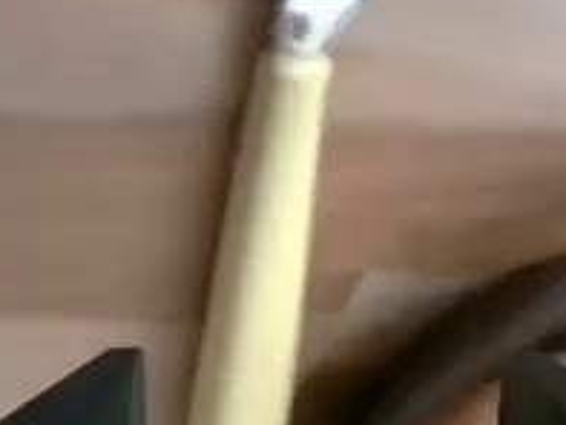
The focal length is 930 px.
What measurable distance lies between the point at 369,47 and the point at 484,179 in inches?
1.78

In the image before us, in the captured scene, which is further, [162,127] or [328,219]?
[328,219]

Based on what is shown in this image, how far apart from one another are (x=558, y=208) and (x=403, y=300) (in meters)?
0.037

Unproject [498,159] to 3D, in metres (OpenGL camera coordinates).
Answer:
(0.040, 0.010, -0.174)

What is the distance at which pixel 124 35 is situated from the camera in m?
0.123

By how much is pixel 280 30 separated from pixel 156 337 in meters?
0.061

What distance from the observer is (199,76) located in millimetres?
133

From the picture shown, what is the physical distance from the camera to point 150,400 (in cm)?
17.2

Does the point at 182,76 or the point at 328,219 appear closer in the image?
the point at 182,76

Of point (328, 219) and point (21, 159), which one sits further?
point (328, 219)

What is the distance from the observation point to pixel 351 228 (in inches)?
6.59

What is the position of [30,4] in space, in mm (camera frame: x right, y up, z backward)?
(-31, 26, -115)

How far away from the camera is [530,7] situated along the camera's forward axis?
154 millimetres

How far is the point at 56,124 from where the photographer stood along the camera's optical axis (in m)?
0.127

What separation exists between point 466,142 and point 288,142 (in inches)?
1.68

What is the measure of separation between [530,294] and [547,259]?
24 millimetres

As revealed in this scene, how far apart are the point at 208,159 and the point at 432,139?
0.043m

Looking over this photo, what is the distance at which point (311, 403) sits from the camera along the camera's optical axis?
0.645ft

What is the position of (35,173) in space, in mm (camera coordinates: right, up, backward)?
(-35, 5, -130)

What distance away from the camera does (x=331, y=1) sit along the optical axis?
13.0 cm

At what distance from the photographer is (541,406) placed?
94mm
